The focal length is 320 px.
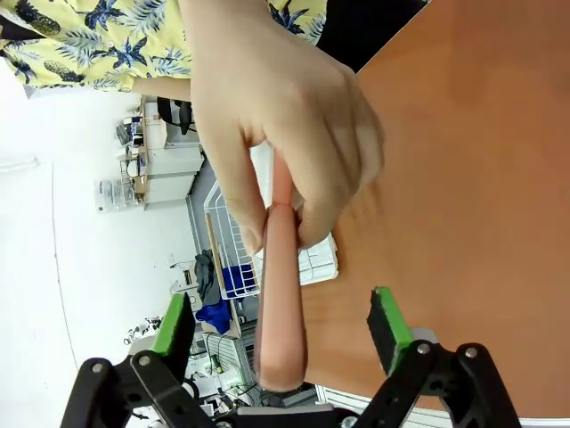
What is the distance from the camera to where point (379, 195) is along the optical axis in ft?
1.719

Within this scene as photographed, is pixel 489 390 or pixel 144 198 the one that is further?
pixel 144 198

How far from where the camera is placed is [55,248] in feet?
14.548

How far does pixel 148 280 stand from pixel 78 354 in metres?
1.792

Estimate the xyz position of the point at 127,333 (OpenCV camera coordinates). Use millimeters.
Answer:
(-2584, 1863, 4626)

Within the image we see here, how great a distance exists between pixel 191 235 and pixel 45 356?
3418 millimetres

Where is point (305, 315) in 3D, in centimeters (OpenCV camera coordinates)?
(5.1, 23.8, 78.5)

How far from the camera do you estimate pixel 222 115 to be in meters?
0.179

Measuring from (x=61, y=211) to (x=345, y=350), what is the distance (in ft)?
18.512

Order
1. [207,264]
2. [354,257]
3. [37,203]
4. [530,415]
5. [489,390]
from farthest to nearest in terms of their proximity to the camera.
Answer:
[37,203]
[207,264]
[354,257]
[530,415]
[489,390]

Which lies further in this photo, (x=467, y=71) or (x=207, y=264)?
(x=207, y=264)

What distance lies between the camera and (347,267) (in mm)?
621

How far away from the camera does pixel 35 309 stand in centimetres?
399.5

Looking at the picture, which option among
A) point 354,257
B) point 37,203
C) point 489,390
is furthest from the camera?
point 37,203

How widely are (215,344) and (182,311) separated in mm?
2331

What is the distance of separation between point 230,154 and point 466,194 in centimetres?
33.3

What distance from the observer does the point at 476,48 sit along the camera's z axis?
1.056ft

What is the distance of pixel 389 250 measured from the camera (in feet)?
1.701

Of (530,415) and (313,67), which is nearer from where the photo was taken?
(313,67)

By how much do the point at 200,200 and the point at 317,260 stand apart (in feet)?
15.220

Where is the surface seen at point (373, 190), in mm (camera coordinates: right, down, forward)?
(150, -50, 536)

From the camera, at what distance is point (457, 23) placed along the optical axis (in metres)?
0.334

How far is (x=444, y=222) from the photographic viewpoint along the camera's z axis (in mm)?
416
